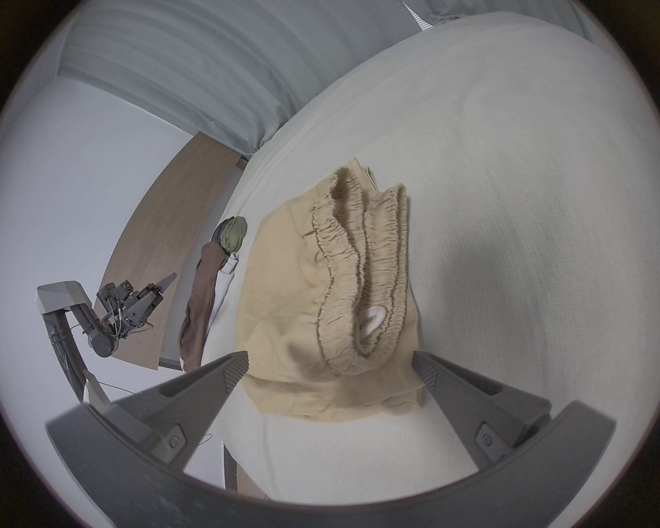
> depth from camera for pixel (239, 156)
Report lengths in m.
~1.156m
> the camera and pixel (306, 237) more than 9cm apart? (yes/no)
Yes
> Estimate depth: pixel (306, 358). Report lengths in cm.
~11.0cm
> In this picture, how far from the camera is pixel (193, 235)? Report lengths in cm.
~85.8cm
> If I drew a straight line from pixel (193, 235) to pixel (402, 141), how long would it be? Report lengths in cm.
~109.5cm
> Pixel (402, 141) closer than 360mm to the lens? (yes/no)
Yes
